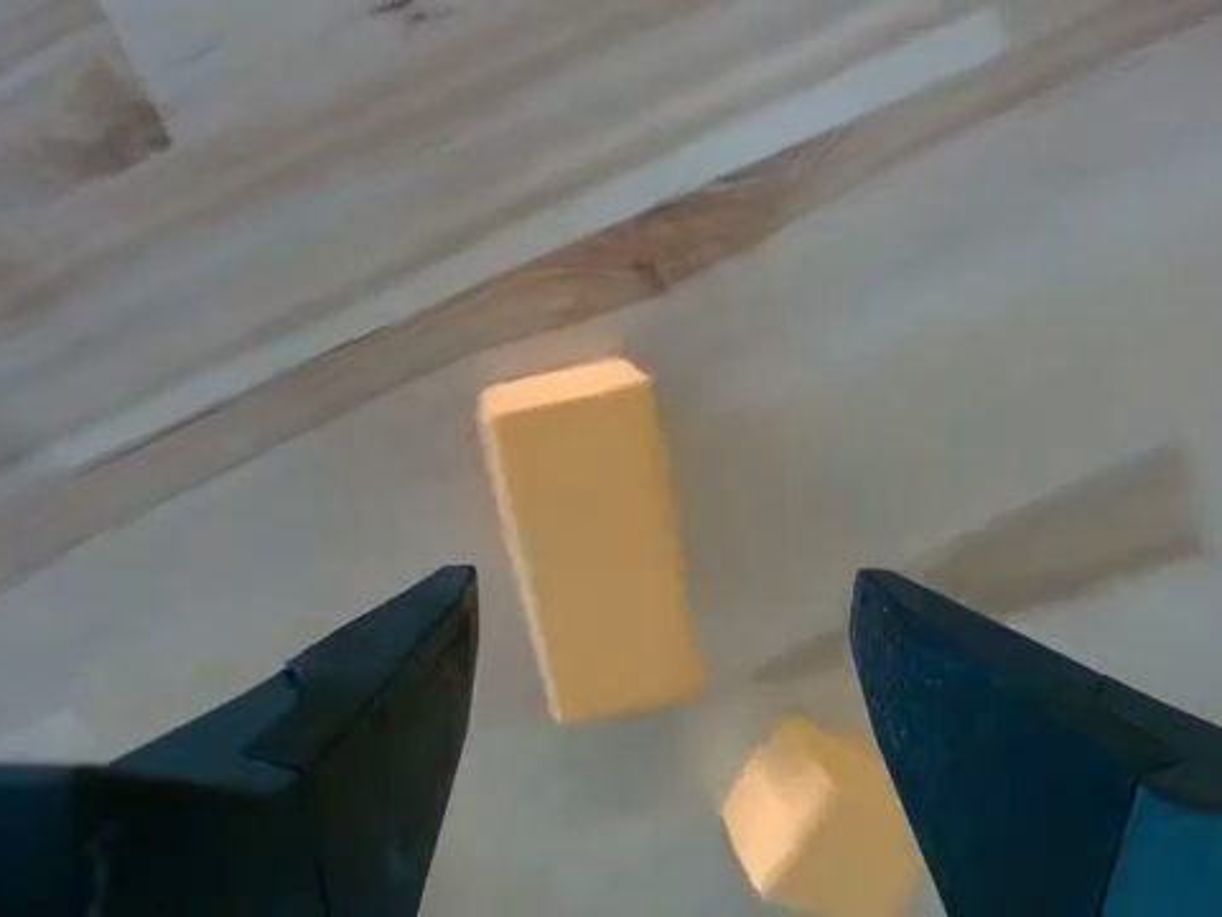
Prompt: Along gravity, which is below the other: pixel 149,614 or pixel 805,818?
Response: pixel 149,614

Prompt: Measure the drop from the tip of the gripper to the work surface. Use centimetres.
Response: 6.5

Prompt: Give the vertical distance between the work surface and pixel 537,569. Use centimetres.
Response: 3.0

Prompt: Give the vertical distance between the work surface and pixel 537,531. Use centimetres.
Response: 3.0

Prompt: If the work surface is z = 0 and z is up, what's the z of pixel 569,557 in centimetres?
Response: 3.0

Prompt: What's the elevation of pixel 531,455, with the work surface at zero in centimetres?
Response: 2.9

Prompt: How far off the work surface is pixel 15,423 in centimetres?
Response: 0.0

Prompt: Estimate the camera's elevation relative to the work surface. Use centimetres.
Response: 16.3

